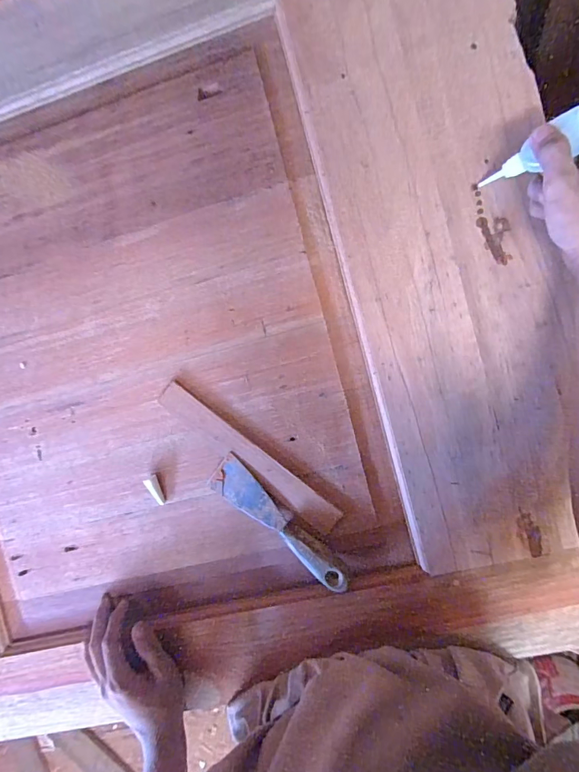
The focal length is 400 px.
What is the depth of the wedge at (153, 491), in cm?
45.0
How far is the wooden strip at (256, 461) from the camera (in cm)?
43.5
